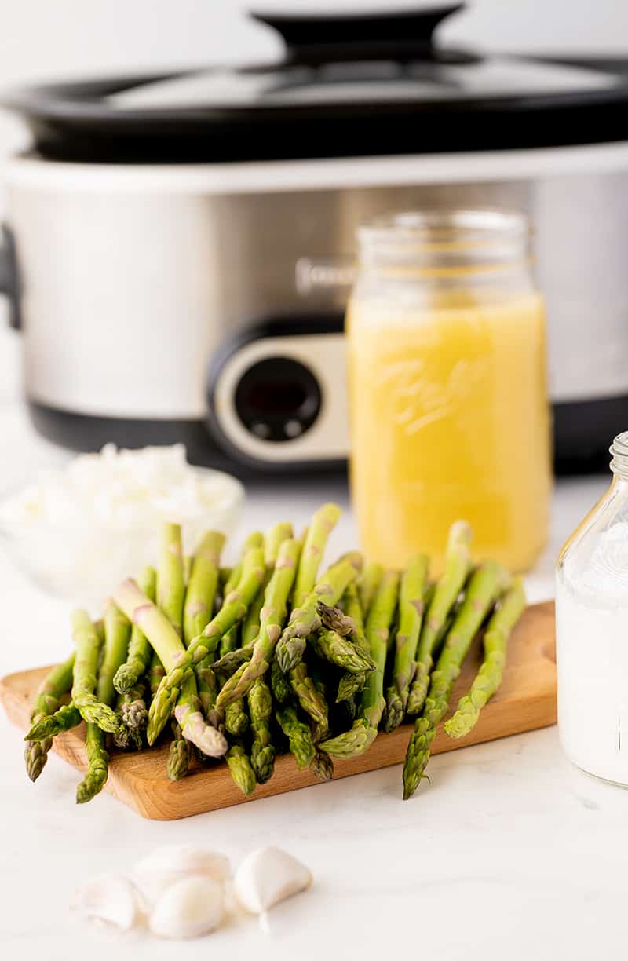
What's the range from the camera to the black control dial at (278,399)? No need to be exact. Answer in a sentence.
It's about 1069 mm away.
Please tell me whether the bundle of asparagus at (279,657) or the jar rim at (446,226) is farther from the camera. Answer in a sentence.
The farther one is the jar rim.
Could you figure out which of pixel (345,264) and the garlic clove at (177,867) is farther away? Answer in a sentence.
The farther one is pixel (345,264).
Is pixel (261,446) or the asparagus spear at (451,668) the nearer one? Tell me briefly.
Going with the asparagus spear at (451,668).
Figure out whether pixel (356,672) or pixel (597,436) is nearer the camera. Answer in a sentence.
Pixel (356,672) is closer to the camera.
